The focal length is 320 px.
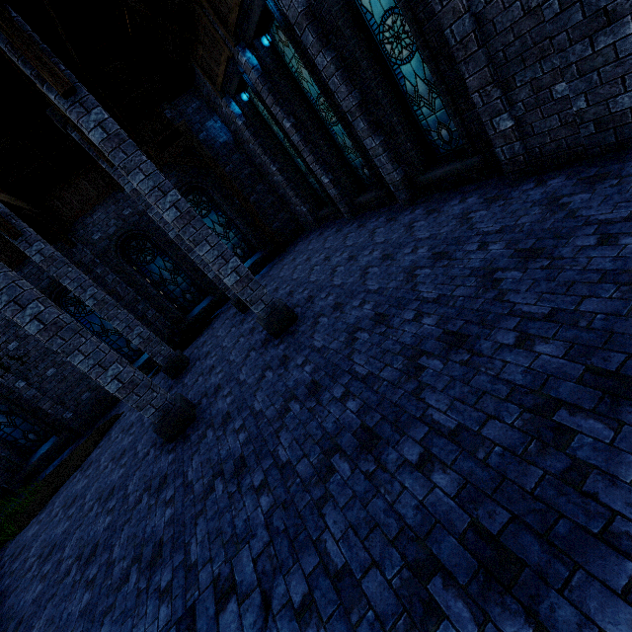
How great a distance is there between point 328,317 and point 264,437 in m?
2.60

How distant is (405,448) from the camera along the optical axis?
300 cm

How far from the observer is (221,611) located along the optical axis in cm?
299

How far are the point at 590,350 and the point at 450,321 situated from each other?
1.46m

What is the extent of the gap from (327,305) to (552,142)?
4553mm

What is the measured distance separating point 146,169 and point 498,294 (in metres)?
6.07

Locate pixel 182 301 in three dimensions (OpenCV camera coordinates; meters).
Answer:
(-5.84, -0.63, 13.80)

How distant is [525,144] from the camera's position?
5.10m

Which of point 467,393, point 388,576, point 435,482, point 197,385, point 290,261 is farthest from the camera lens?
point 290,261

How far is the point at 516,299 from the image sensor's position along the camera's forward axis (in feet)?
11.5

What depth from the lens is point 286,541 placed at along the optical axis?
3.08m

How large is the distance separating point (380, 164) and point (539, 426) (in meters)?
7.09

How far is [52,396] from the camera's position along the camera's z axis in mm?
12156

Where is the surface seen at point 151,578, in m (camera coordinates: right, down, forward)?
(-2.04, 3.25, 3.92)

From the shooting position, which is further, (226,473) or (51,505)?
(51,505)

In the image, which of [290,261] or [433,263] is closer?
[433,263]

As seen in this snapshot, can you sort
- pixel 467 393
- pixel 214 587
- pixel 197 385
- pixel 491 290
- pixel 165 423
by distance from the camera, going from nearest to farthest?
pixel 467 393 → pixel 214 587 → pixel 491 290 → pixel 165 423 → pixel 197 385

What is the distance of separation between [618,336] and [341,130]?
27.4 feet

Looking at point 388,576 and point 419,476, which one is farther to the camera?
point 419,476

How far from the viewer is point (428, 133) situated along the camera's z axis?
6809 millimetres

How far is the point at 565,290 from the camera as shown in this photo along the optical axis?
3174mm

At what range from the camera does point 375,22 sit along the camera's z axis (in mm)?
5883

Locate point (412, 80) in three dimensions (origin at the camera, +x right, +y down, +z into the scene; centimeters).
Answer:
(189, -461, 619)
